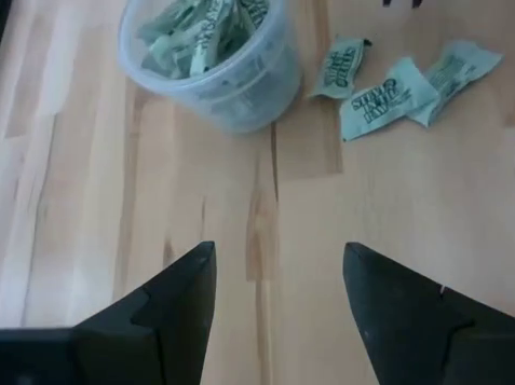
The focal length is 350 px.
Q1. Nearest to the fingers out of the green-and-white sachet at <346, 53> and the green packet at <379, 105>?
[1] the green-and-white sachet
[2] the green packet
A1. 2

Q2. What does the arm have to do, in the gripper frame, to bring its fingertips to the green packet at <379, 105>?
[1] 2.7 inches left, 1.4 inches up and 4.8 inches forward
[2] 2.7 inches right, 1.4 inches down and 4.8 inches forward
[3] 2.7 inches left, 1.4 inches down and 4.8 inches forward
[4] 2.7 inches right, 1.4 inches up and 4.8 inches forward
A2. 4

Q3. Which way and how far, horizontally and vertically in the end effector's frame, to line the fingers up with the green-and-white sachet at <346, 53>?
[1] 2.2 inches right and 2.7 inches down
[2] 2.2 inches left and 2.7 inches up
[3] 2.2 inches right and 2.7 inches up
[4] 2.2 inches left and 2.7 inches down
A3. 3

